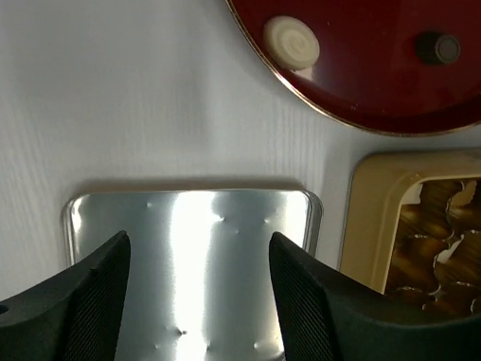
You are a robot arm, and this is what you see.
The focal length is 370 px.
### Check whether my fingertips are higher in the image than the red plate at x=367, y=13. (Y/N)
N.

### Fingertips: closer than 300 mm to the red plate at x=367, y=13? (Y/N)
Y.

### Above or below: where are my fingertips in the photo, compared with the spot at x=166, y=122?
Below.

